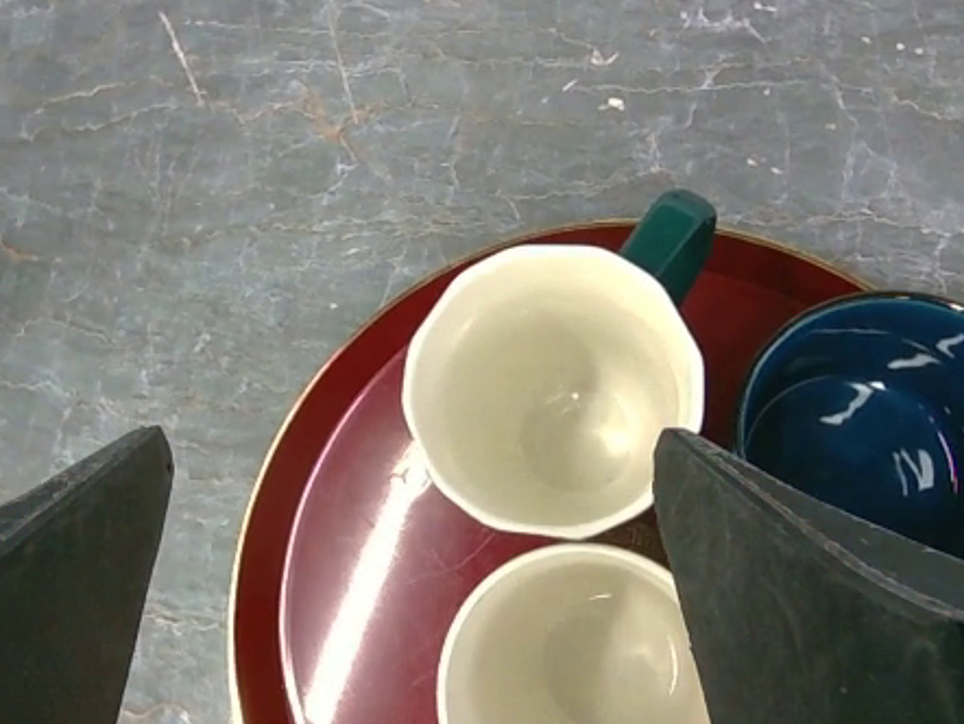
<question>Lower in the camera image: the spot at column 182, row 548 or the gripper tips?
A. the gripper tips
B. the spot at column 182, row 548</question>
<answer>B.</answer>
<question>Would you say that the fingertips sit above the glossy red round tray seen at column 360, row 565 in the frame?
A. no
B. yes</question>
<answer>B.</answer>
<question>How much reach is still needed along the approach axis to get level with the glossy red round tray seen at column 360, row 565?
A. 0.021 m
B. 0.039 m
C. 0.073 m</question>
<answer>C.</answer>
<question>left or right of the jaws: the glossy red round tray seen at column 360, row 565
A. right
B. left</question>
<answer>B.</answer>
